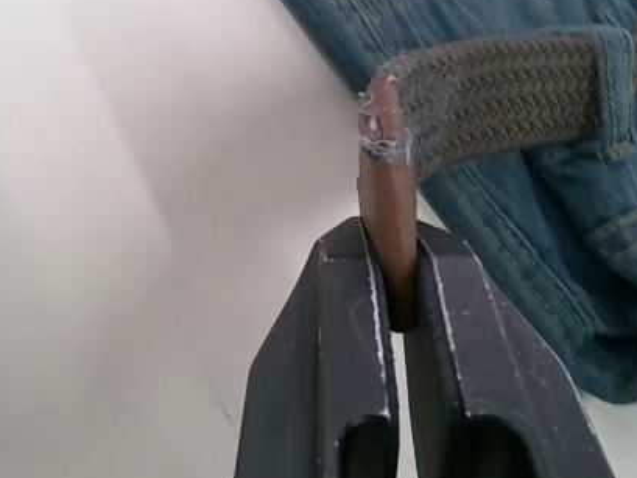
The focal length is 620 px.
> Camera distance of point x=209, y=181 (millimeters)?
Roughly 119 millimeters.
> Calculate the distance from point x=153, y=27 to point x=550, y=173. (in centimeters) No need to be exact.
Roughly 13 centimeters.
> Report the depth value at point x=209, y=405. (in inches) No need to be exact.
Roughly 4 inches.
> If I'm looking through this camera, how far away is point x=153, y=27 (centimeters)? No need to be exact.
Roughly 13 centimeters.
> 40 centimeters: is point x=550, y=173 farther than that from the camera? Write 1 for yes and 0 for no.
0
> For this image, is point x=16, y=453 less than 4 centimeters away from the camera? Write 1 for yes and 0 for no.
0
